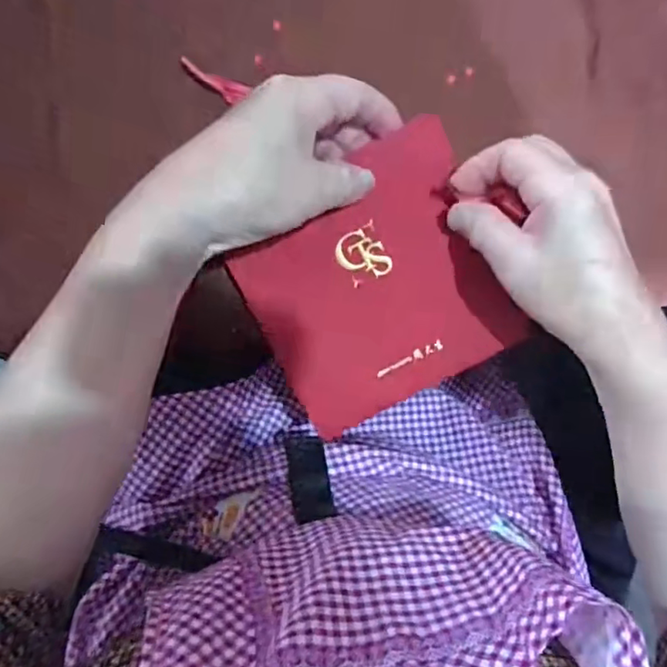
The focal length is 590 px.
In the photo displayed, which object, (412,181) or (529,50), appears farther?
(529,50)

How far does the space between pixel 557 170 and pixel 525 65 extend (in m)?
0.151

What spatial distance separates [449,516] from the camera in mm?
358

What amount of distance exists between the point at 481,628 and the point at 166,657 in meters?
0.122

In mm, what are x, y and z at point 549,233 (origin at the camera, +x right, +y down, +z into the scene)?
(103, -48, 274)

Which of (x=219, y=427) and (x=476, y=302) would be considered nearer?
(x=476, y=302)

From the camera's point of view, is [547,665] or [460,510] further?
[460,510]

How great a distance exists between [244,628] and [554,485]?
23.8cm

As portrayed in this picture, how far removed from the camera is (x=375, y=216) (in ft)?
1.074

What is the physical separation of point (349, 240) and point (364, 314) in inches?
1.68

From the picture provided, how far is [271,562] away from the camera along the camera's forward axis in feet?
0.932

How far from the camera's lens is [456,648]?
8.77 inches

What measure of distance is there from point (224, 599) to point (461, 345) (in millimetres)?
186

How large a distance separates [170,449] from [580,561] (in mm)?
279

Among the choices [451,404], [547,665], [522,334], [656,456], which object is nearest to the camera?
[547,665]

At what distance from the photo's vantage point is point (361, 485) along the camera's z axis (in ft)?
1.199

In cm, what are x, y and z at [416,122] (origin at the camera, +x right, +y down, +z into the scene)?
(4.5, -11.2, 31.2)

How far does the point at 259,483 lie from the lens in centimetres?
37.1

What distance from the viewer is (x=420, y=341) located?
13.50 inches

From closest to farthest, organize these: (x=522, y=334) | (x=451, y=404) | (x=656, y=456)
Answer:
(x=656, y=456) < (x=522, y=334) < (x=451, y=404)

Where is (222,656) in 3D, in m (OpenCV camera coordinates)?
(-0.042, 0.124, 0.224)

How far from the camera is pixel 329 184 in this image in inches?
11.29

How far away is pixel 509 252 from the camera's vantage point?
0.287m
